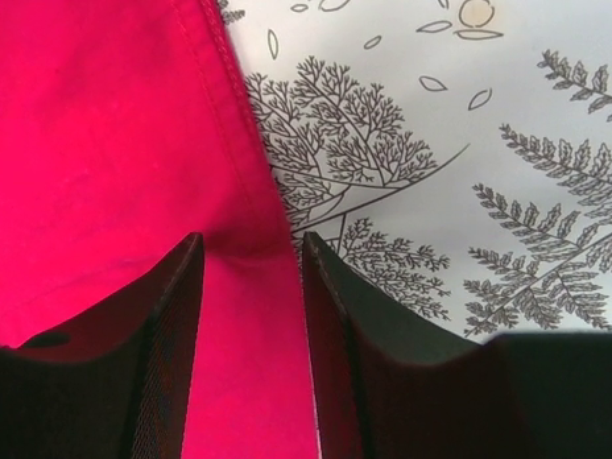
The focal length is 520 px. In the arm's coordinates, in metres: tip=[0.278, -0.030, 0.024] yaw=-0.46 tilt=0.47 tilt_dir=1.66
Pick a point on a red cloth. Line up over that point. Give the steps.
Red cloth: at (42, 119)
Spot straight below the gripper: (262, 220)
Gap right in the image ≈ -0.070 m
Gap up in the image ≈ 0.028 m
Image right, in the arm's axes = (cos(yaw), sin(yaw)) = (cos(-0.46), sin(-0.46)) = (0.896, -0.444)
Image up, in the arm's axes = (-sin(yaw), cos(yaw)) = (0.444, 0.896)
Move = gap right × image right + gap up × image up = -0.070 × (0.896, -0.444) + 0.028 × (0.444, 0.896) = (-0.050, 0.056) m
Goal = tip + move = (0.278, -0.030) + (-0.050, 0.056) = (0.228, 0.026) m
Distance to move = √((-0.050)² + 0.056²) = 0.075 m
Lined up already (within 0.02 m)? 0.075 ≥ 0.02, so no
